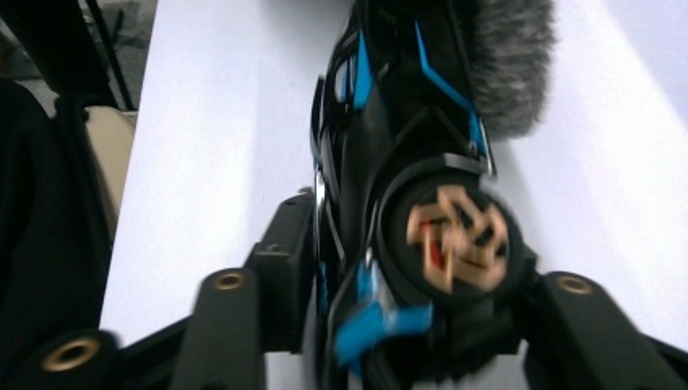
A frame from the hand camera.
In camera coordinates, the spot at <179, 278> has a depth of 0.12 m.
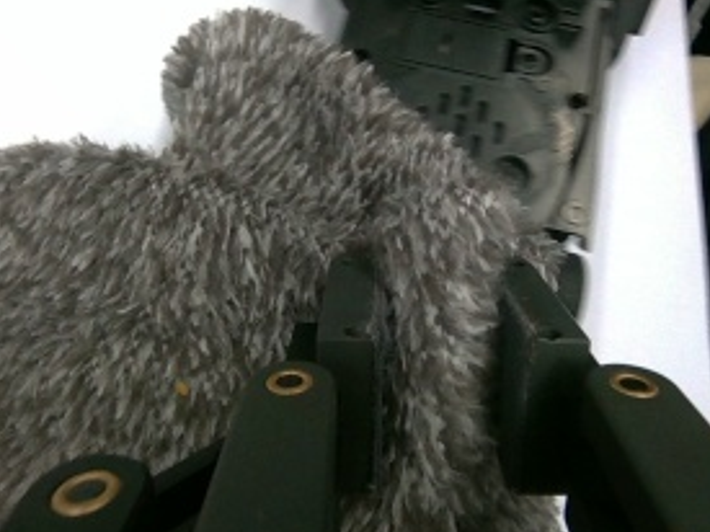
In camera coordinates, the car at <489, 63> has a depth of 0.13 m.
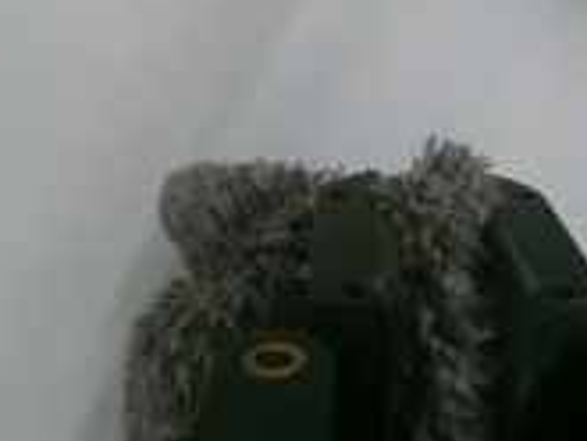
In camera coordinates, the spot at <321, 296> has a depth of 0.08 m.
